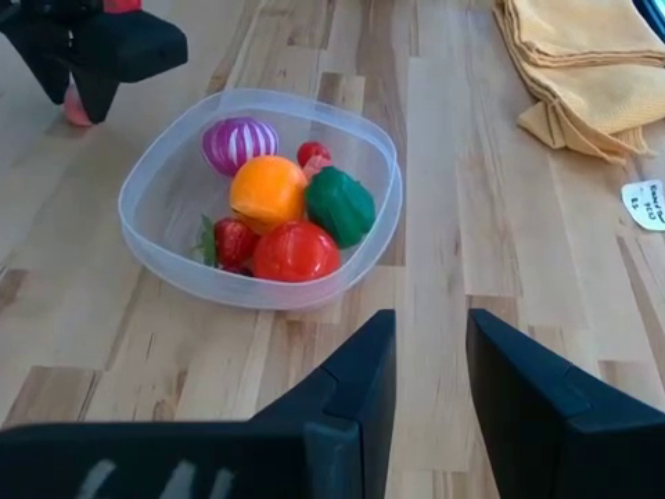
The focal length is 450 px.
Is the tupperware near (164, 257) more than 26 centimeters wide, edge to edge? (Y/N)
N.
